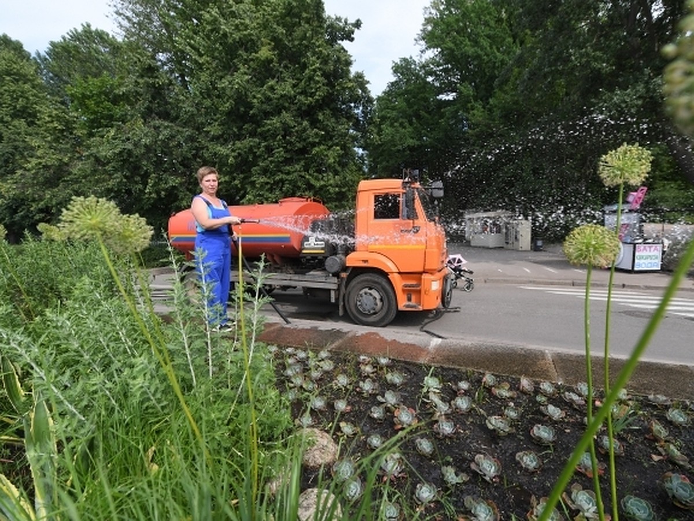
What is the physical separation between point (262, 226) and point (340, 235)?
133cm

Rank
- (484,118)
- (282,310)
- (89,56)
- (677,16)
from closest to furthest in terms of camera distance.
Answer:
(282,310)
(677,16)
(484,118)
(89,56)

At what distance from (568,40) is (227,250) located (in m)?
13.5

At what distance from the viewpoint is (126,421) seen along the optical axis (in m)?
1.65

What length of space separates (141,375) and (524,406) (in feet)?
7.21

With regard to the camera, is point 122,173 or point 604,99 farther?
point 122,173

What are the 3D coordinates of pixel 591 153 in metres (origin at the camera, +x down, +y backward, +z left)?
(-4.02, -13.70, -9.23)

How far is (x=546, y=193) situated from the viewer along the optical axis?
21156mm

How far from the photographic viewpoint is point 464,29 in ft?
73.5

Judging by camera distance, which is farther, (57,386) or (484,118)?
(484,118)

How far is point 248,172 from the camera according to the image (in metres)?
13.8

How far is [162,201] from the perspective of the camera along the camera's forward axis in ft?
50.3

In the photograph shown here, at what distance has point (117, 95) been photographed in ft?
55.0

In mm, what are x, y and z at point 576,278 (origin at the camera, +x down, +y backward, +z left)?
(531, -10594, -6702)

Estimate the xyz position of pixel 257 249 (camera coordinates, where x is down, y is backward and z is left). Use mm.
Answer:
(-196, -6316, 1563)

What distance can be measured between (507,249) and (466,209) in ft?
22.8

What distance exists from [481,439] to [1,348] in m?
2.47

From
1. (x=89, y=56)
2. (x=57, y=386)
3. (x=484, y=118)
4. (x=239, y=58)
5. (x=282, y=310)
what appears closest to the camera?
(x=57, y=386)

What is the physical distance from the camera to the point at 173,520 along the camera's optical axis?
1.01 meters

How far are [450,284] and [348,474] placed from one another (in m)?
4.93

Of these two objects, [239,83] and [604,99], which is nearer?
[604,99]

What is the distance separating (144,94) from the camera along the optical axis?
14531mm

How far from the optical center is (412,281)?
5.26 m
